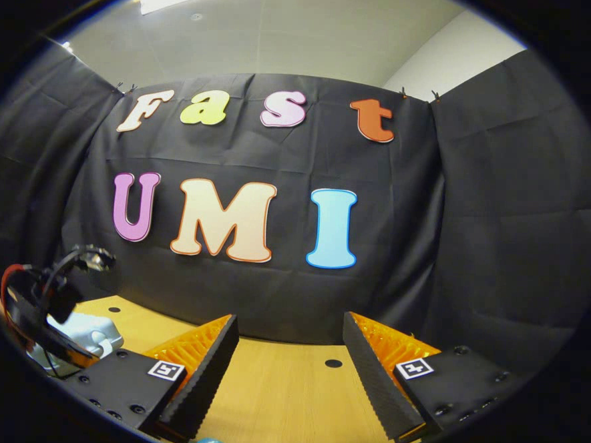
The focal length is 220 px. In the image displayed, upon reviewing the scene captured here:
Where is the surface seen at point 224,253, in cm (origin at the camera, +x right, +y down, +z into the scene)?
(-24.5, 12.4, 69.9)

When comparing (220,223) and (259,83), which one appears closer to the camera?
(220,223)

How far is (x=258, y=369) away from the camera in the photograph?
1.559ft

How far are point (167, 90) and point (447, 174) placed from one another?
5.045 ft

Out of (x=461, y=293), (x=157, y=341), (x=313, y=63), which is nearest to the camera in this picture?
(x=157, y=341)

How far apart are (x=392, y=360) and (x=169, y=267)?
0.782m

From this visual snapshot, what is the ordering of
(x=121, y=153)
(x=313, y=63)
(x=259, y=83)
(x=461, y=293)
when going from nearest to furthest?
(x=461, y=293), (x=121, y=153), (x=259, y=83), (x=313, y=63)

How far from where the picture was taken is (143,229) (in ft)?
2.151

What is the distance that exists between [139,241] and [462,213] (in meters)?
1.295

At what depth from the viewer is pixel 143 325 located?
0.528m

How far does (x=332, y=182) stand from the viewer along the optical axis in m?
0.781

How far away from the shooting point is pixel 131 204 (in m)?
0.674

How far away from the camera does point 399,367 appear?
0.065 m

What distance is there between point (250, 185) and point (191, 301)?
52.9cm

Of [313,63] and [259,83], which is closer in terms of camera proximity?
[259,83]

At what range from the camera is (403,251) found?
2.515ft

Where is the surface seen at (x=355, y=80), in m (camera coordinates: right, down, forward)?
(0.743, -1.961, 2.006)

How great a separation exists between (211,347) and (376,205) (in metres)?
0.777

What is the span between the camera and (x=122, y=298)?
0.647 metres

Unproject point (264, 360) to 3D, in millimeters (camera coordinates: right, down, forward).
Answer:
(-96, 493, 531)

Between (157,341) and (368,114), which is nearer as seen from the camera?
(157,341)

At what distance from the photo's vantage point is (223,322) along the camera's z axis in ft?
0.446

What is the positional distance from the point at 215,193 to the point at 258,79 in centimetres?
73.4
